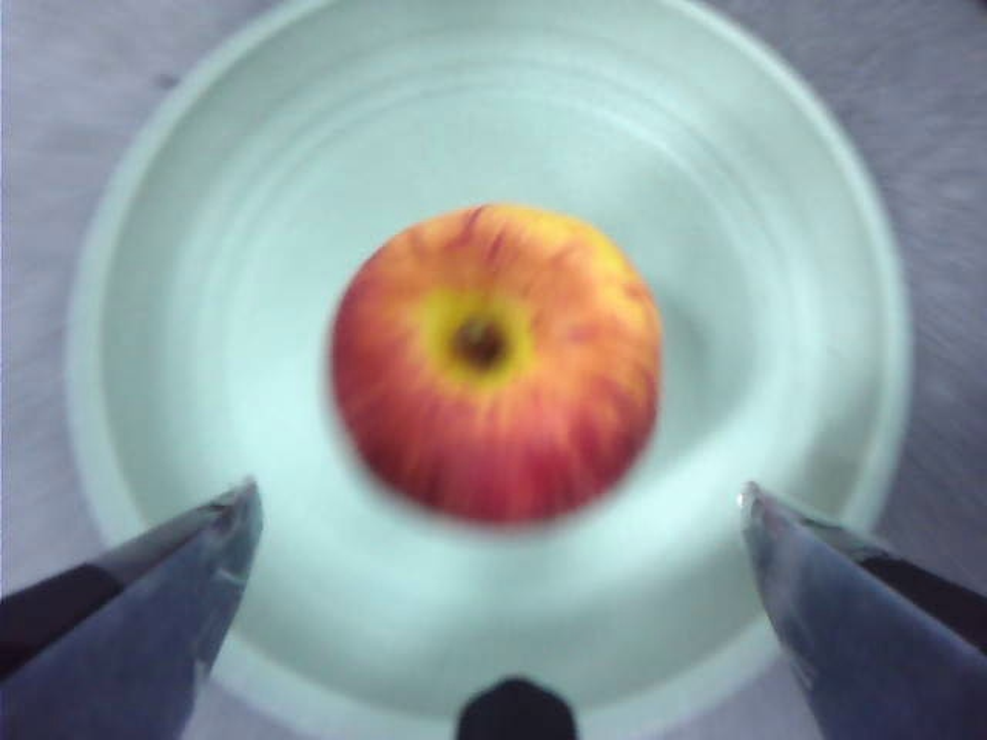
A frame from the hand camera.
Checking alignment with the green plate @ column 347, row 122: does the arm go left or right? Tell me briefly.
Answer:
The green plate is positioned to the gripper's left.
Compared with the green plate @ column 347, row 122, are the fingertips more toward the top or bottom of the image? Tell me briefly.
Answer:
The fingertips are nearer the bottom of the image than the green plate @ column 347, row 122.
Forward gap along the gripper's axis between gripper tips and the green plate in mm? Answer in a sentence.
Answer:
Depth-wise, along the approach, the green plate lies in front of the fingers by 103 millimeters.
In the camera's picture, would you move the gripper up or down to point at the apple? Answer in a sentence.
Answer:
In image space, the end effector points at the apple after moving up.
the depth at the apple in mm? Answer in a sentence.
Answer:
From where the picture was taken, the apple is about 122 millimeters away.
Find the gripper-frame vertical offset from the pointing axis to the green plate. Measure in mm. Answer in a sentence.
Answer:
In the gripper's own frame, the green plate's up/down displacement from the approach line is 66 millimeters up.
